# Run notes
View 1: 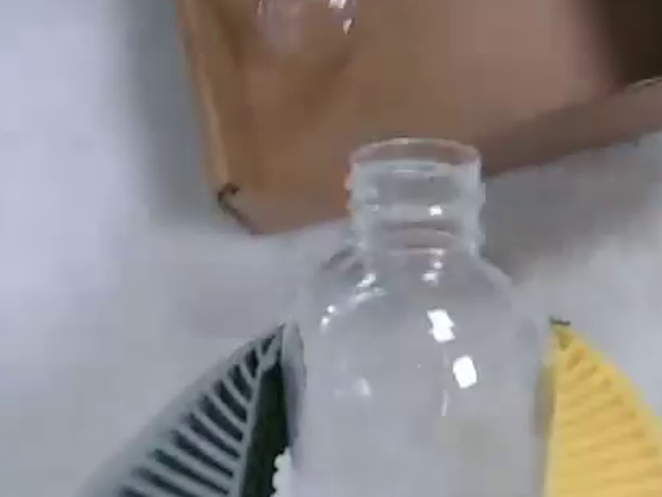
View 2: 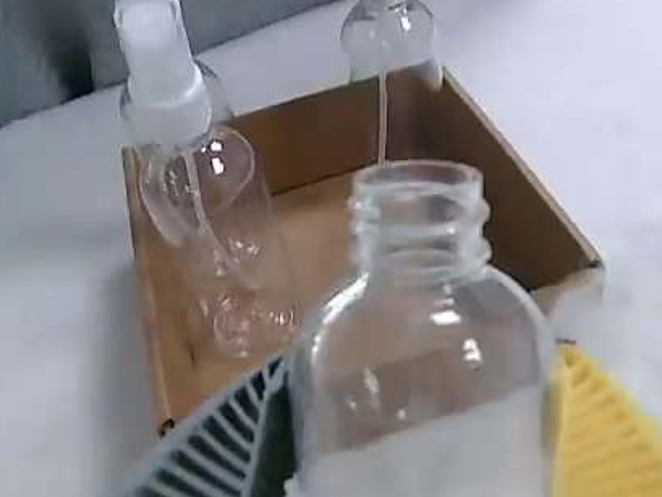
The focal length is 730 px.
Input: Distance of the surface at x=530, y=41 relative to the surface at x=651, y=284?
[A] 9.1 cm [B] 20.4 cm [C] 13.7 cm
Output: B
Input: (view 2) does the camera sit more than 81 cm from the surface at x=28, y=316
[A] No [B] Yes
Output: A
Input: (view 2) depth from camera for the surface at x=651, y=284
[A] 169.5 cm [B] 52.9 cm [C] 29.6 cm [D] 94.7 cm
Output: C
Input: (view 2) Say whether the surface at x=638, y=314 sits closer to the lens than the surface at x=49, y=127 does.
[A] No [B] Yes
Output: B
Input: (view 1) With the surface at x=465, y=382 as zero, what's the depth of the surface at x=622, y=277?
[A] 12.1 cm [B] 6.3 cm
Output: A
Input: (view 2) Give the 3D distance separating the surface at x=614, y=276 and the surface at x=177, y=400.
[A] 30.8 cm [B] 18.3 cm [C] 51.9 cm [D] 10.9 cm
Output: B
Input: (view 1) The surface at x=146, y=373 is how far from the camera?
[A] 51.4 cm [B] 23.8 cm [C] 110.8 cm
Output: B
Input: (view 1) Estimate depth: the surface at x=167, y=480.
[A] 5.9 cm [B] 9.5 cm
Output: B
